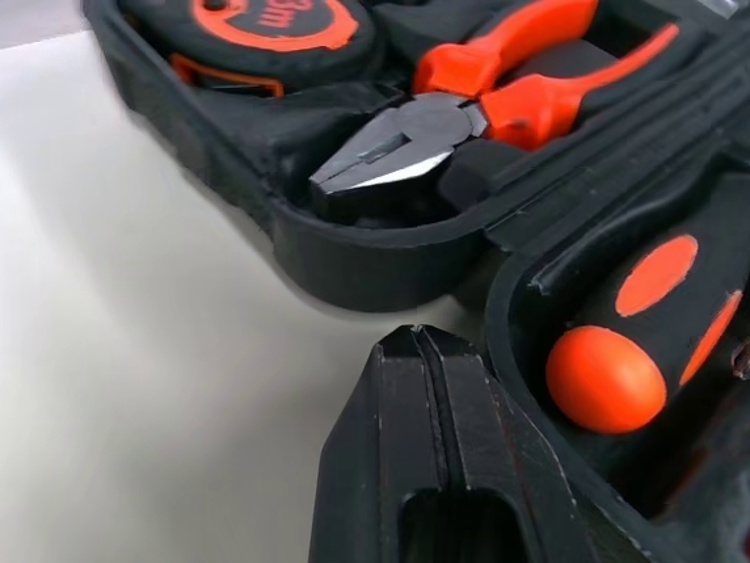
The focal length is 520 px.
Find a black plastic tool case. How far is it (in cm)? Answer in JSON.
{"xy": [720, 117], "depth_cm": 13.1}
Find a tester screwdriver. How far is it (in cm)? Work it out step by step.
Pixel: (644, 333)
Opposite edges: (633, 256), (721, 332)
Span in the image = √((721 - 633)² + (332 - 256)²) = 116 px
True span ≈ 2.2 cm
Depth = focal length · true span / span in the image = 520 · 2.2 / 116 = 9.9 cm
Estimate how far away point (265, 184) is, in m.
0.10
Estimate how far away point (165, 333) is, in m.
0.11
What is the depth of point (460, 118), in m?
0.12
